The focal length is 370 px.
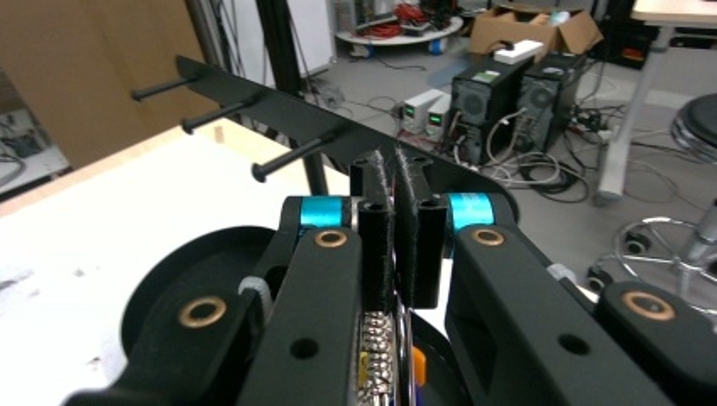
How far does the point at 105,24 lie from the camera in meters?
1.454

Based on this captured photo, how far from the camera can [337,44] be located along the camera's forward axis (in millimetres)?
2752

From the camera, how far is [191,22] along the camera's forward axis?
164.5cm

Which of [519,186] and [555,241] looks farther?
[519,186]

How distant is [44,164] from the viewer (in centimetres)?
162.5

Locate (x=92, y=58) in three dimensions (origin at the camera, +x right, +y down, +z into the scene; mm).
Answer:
(-1079, -584, 1478)

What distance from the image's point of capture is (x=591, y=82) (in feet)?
6.743

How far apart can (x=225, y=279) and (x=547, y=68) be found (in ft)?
4.934

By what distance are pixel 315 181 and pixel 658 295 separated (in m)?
0.180

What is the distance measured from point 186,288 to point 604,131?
70.83 inches

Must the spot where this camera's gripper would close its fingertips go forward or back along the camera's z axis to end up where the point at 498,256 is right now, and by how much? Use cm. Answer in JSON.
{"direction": "back", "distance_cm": 4.4}

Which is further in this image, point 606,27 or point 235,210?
point 606,27

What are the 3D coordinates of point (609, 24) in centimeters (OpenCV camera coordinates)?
(151.9, -107.5, 220.3)

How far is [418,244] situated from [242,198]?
1.272 ft

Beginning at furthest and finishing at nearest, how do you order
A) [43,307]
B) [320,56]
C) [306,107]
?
[320,56] → [43,307] → [306,107]

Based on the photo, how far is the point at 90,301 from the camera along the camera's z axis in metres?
0.339

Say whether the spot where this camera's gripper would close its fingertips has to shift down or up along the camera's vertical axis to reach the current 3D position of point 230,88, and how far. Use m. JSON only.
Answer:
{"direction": "up", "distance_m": 0.075}

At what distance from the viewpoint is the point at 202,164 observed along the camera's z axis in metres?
0.512

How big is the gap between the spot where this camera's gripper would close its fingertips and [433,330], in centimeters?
16.8

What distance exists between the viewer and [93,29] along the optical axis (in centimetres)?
143.7

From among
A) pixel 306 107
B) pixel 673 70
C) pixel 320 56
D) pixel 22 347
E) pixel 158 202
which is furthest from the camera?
pixel 320 56

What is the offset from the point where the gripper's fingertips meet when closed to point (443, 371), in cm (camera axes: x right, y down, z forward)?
(5.1, 11.1, 14.3)

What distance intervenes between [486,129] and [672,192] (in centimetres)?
69.9

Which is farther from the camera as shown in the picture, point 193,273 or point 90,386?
point 193,273

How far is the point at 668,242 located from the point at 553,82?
2.157 feet

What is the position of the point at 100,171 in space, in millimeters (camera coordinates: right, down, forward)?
(-384, -46, 545)

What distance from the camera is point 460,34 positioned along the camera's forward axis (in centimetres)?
282.3
